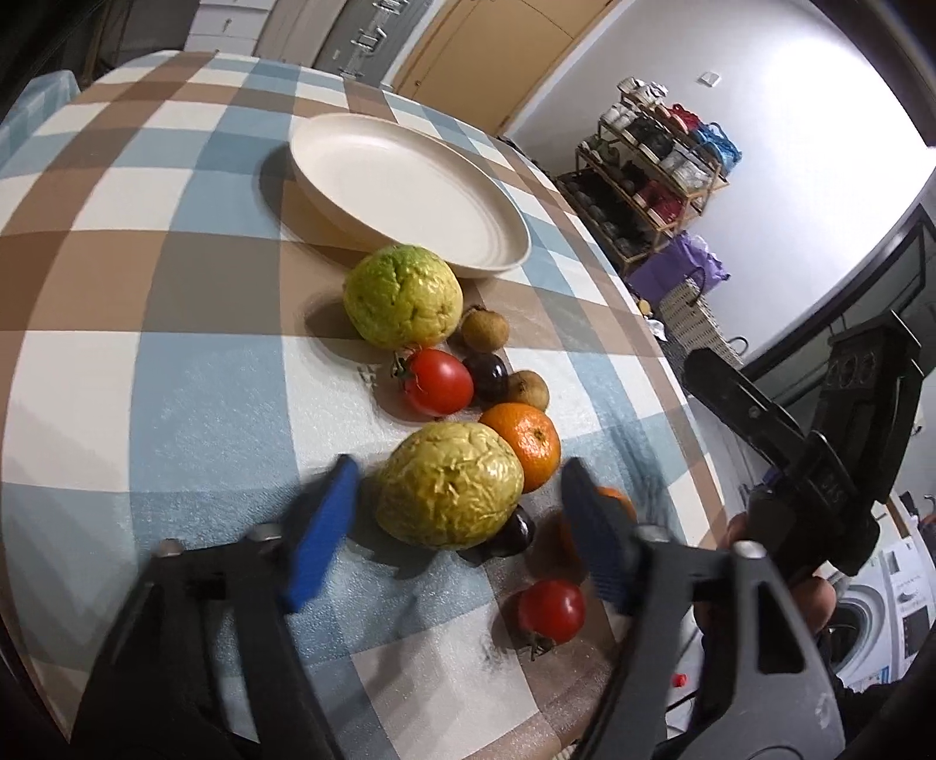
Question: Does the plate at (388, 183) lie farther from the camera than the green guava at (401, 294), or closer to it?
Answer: Farther.

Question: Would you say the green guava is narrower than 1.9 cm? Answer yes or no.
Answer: No.

